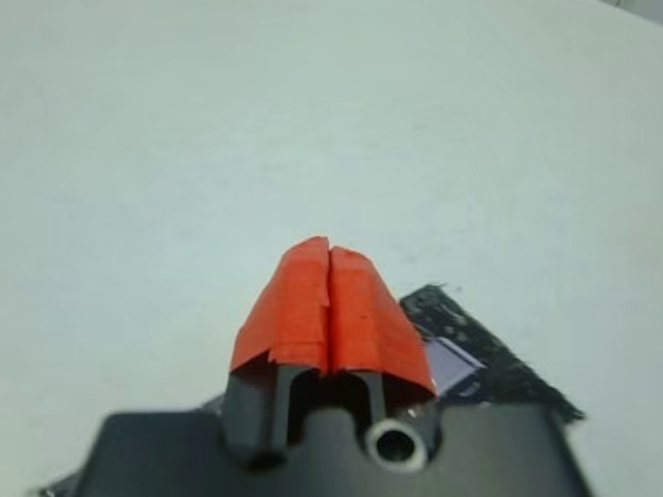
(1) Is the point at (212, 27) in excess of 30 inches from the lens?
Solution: no
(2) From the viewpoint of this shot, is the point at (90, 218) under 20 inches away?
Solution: yes
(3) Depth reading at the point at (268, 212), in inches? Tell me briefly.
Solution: The point at (268, 212) sits about 8.2 inches away.
